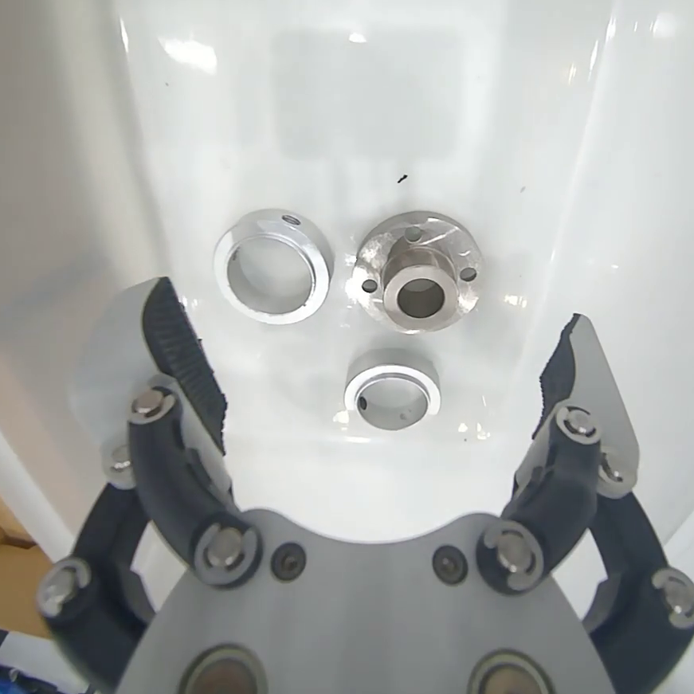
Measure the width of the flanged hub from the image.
5.5 centimetres
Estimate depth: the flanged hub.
16.2 centimetres
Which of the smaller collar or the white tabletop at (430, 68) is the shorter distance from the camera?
The white tabletop
